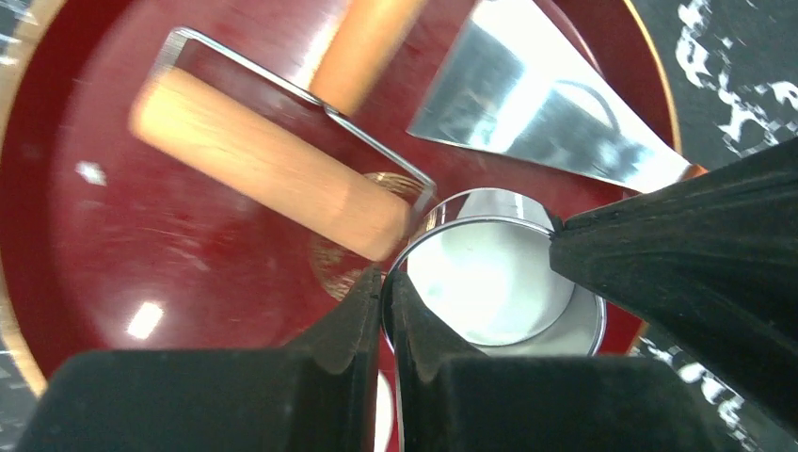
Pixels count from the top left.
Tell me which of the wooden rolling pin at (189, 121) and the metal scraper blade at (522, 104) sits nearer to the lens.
the wooden rolling pin

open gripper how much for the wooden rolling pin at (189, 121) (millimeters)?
29 mm

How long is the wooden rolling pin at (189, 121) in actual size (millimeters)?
107 mm

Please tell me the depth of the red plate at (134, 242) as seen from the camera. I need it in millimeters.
177 mm

